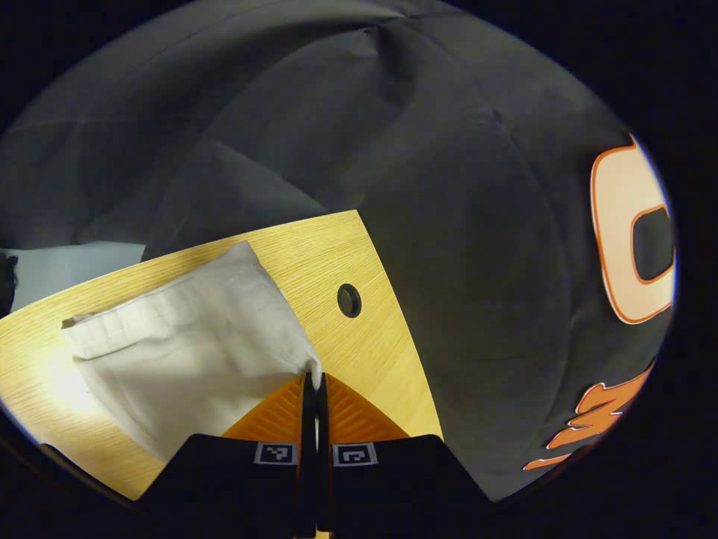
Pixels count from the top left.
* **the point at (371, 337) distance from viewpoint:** 39 cm
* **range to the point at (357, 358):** 35 cm
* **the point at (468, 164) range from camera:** 34 cm
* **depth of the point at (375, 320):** 42 cm
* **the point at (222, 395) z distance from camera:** 12 cm
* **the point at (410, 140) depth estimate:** 35 cm
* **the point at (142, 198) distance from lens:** 32 cm
